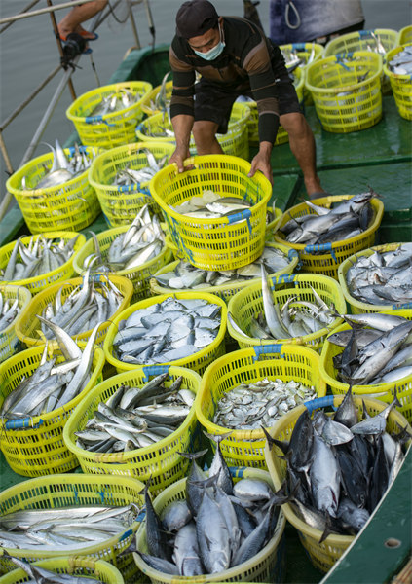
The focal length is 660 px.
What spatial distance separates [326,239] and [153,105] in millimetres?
3062

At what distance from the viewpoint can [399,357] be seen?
10.1ft

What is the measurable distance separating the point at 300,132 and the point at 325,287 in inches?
57.4

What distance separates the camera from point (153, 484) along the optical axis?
3.12 meters

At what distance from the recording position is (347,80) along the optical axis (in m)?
6.71

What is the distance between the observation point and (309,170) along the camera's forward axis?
5.07 metres

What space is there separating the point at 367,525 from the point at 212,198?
2.60 meters

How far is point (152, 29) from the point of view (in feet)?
28.1

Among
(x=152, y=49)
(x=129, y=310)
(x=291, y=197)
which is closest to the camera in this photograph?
(x=129, y=310)

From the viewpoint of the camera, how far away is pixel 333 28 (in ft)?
27.2

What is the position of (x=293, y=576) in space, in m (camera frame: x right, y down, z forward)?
(0.36, 1.19, 2.74)

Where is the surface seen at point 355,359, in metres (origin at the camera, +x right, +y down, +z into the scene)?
(0.73, 0.33, 3.23)

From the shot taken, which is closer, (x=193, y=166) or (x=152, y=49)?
(x=193, y=166)

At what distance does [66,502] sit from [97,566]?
22.1 inches

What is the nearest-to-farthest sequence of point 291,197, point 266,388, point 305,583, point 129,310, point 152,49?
1. point 305,583
2. point 266,388
3. point 129,310
4. point 291,197
5. point 152,49

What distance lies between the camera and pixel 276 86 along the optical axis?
4.41 metres

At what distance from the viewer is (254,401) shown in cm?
339

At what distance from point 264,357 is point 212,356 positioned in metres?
0.32

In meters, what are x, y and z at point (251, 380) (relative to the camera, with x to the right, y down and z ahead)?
(0.25, 0.48, 3.59)

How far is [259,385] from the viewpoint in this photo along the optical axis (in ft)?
11.5

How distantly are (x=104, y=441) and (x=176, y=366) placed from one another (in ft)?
1.94

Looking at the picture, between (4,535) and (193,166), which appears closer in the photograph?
(4,535)

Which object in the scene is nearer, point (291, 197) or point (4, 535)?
point (4, 535)
